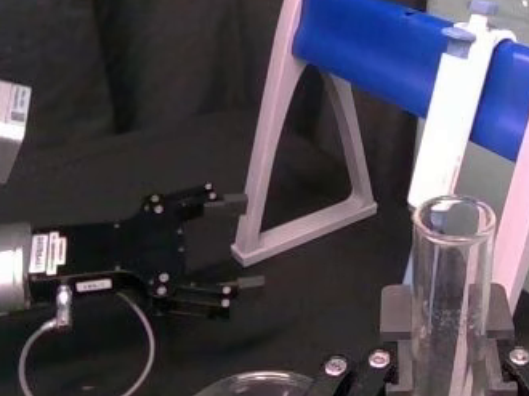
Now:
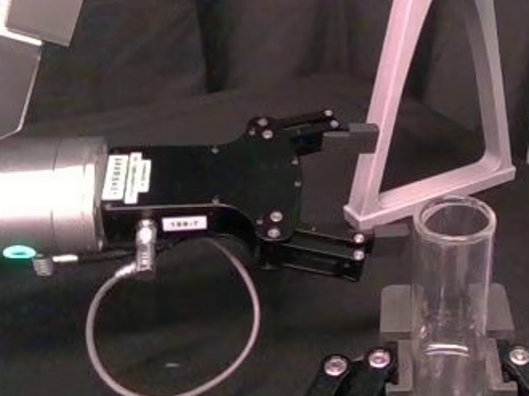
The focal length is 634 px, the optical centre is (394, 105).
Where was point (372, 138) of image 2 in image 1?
[244, 205]
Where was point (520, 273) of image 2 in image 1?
[368, 296]
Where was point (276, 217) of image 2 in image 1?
[164, 277]
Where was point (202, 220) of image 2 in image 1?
[107, 282]
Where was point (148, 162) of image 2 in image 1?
[64, 239]
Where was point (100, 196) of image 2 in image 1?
[27, 270]
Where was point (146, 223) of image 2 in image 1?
[64, 288]
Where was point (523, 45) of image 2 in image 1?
hidden
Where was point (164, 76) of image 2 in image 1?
[75, 120]
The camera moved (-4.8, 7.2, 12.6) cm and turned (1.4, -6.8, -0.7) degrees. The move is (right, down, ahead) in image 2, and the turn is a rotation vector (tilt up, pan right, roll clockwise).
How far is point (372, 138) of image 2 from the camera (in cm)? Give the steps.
In image 1: (244, 205)
Lens distortion: small
With the camera's turn undone = (244, 205) rotated by (-1.4, 6.8, 0.7) degrees = (320, 217)
Disparity in y = 217 - 138 = 79 px
Pixels from centre = 217 - 105 = 112 px
Depth = (focal length * move down - pixels from centre * move ahead) / disparity = (634 * 7.2 - 112 * 12.6) / 79 = (4564.8 - 1411.2) / 79 = 3153.6 / 79 = 39.9 cm
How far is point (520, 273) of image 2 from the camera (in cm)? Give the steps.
In image 1: (368, 296)
Lens distortion: small
With the camera's turn undone = (368, 296) rotated by (-1.4, 6.8, 0.7) degrees = (441, 314)
Disparity in x = 441 - 520 = -79 px
Pixels from centre = 441 - 394 = 47 px
Depth = (focal length * move right - pixels from centre * move ahead) / disparity = (634 * (-4.8) - 47 * 12.6) / (-79) = (-3043.2 - 592.2) / (-79) = -3635.4 / (-79) = 46.0 cm
